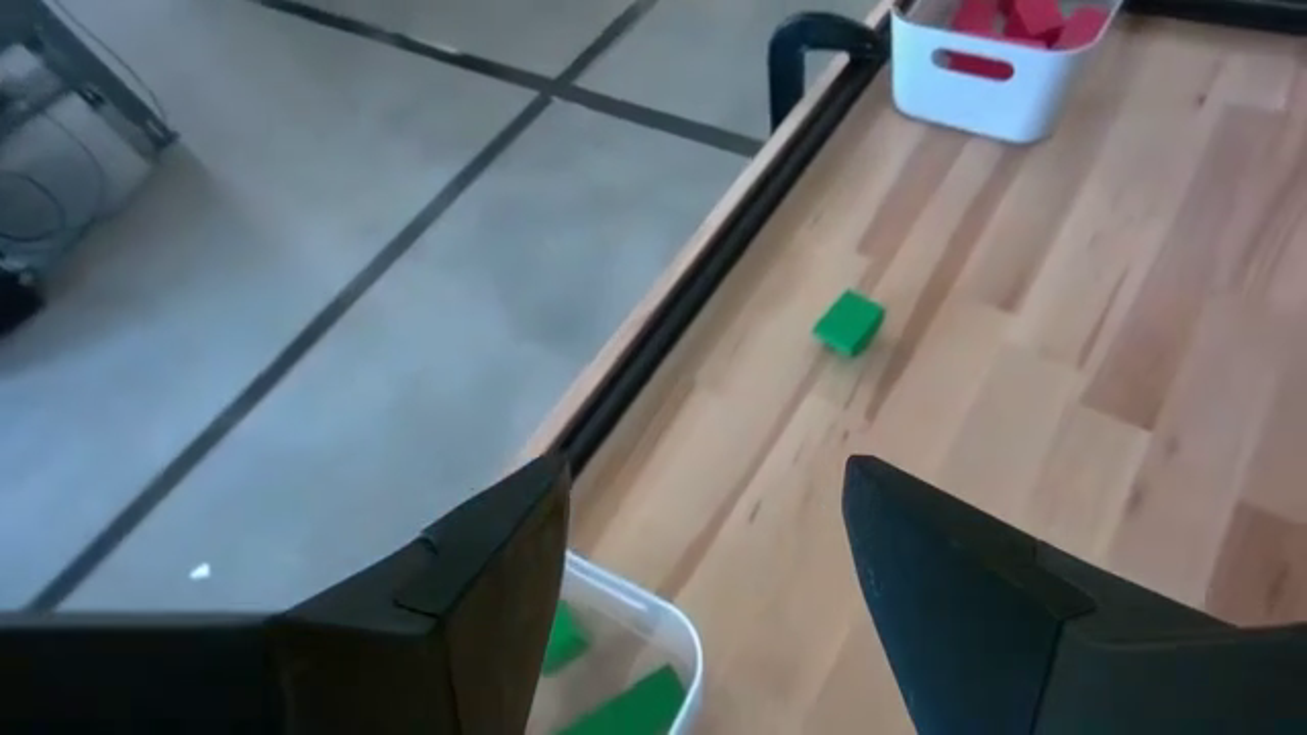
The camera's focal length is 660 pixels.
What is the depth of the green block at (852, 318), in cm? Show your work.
True span ≈ 4.3 cm
Endpoints: (828, 350), (869, 299)
Span in pixels = √((869 − 828)² + (350 − 299)²) = 65 px
Depth = focal length × true span ÷ span in pixels = 660 × 4.3 ÷ 65 = 43.7 cm
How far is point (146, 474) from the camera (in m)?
1.643
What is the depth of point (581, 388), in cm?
44.7
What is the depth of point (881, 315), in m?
0.423
